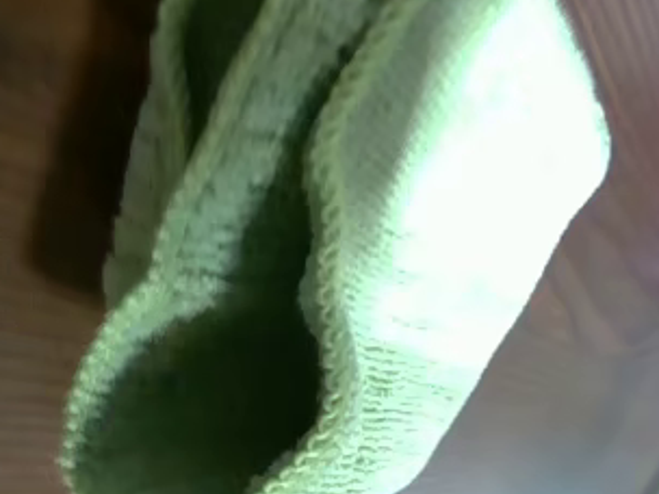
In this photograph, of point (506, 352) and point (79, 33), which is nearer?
point (79, 33)

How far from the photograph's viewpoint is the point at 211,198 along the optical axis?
0.091 m

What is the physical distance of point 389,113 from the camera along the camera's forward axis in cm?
10.4

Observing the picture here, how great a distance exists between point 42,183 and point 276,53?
0.148 feet

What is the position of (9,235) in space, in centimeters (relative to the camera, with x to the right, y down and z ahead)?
(-5.2, -0.2, 10.7)

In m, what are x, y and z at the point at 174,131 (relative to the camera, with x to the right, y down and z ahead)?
(-0.022, -0.016, 0.098)

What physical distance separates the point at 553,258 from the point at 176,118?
0.248 m

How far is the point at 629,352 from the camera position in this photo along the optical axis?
0.522 m

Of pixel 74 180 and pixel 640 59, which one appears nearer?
pixel 74 180

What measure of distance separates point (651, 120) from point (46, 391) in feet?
0.963

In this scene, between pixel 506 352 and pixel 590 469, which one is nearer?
pixel 506 352

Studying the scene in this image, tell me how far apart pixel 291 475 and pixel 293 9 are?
0.201ft

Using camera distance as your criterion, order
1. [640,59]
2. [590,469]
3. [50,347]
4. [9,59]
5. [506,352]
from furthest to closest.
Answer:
1. [590,469]
2. [506,352]
3. [640,59]
4. [50,347]
5. [9,59]

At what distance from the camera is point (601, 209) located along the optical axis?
339 millimetres

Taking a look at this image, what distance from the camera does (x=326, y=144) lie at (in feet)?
0.316

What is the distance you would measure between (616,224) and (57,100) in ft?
1.030

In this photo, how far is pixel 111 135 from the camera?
4.60 inches

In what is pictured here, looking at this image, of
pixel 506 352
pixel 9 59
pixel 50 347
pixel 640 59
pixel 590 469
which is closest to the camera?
pixel 9 59

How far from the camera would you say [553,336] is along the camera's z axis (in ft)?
1.208

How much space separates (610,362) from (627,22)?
281 mm

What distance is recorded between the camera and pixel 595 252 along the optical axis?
0.359m

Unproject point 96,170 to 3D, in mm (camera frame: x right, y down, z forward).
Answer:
(-40, -13, 117)

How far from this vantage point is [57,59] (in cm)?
10.3
